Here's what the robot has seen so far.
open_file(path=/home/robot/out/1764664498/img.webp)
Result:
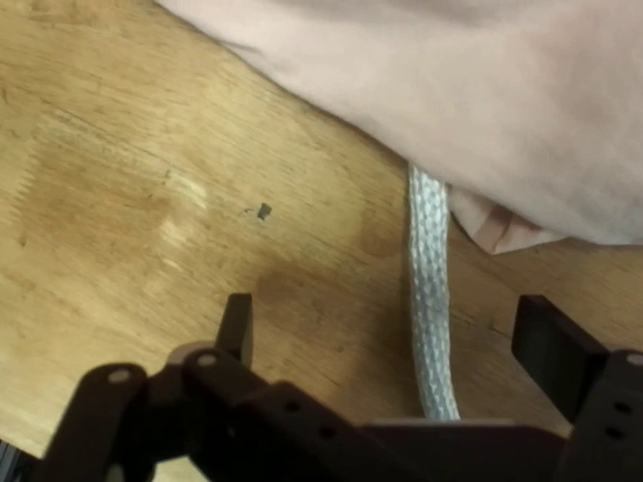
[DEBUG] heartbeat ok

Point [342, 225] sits 0.188 metres from the camera.
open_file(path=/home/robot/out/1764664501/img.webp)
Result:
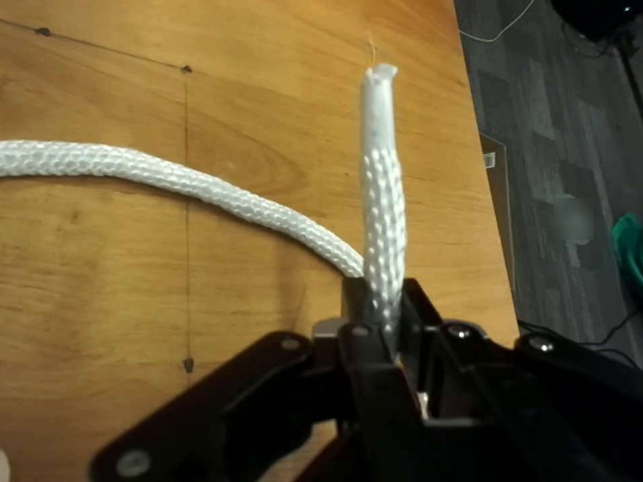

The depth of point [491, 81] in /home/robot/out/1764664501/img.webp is 2.220 metres.
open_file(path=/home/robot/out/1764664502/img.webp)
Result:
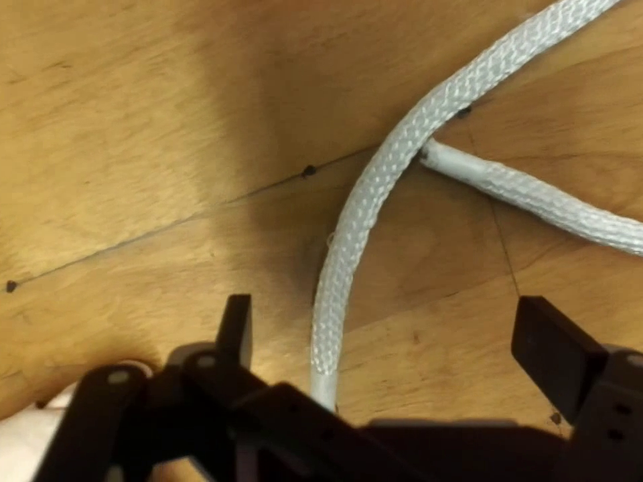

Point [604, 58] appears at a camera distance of 0.207 metres.
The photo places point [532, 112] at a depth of 0.210 metres.
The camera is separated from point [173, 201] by 0.210 metres.
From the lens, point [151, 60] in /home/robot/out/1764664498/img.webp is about 0.179 metres away.
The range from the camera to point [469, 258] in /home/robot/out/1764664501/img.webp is 0.332 metres.
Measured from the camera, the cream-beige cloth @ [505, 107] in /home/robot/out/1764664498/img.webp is 0.156 metres away.
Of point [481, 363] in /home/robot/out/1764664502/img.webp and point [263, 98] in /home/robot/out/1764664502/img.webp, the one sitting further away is point [481, 363] in /home/robot/out/1764664502/img.webp.
